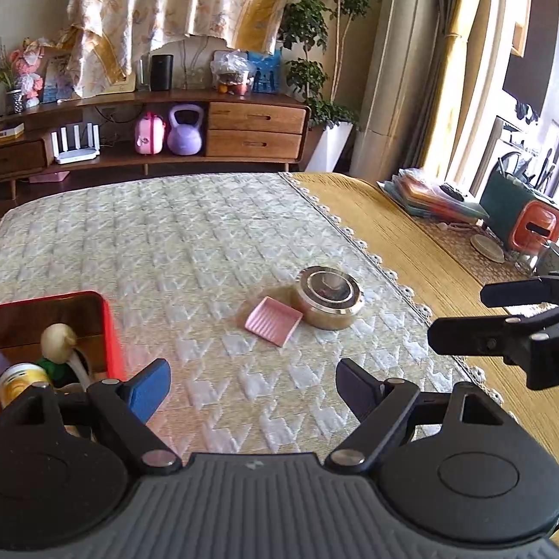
From this photo, how wide is the small pink ribbed tray seen at (273, 320) (cm)? Digits only.

4.5

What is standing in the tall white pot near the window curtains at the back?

A leafy green plant

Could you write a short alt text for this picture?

A black robotic gripper faces a cloth-covered table in a living room with a wooden cabinet and curtains behind.

What's the distance between the round metal tin seen at (329, 297) and the small pink ribbed tray seen at (273, 320) (cm)? Digits only.

6.1

How much jaw opening does the round metal tin seen at (329, 297) require (cm)? Digits only.

7.0

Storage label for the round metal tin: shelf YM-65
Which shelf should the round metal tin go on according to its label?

Shelf YM-65

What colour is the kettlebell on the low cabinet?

Purple

Ranking the open red box seen at (85, 310) and the small pink ribbed tray seen at (273, 320) by distance from the camera, which comes out farther?

small pink ribbed tray

